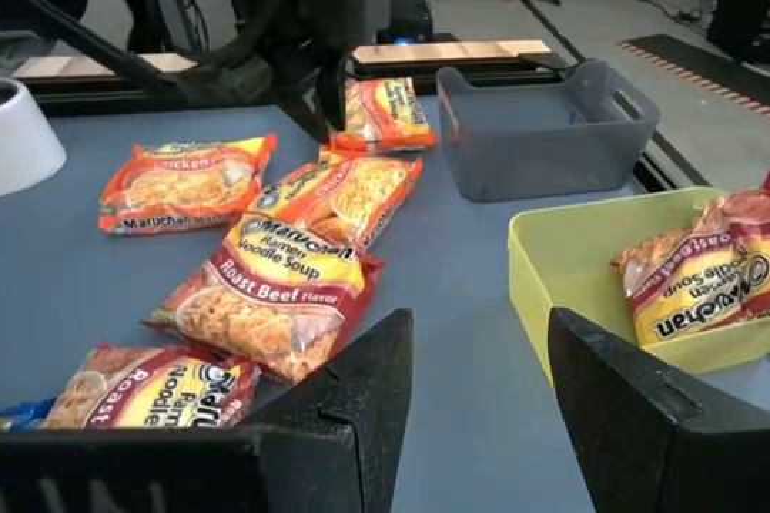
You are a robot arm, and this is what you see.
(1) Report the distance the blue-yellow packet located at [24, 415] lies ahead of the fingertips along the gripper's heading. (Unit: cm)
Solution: roughly 11 centimetres
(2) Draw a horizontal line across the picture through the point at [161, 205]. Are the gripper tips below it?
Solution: yes
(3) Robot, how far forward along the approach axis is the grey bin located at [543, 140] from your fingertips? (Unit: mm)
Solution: roughly 317 millimetres
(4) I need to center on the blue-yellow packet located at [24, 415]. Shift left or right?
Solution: left
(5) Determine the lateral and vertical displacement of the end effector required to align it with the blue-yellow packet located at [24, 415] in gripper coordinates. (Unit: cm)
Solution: left 24 centimetres and down 11 centimetres
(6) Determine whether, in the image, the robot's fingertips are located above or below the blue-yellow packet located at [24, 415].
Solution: above
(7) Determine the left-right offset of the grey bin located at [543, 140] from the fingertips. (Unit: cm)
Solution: right 7 centimetres
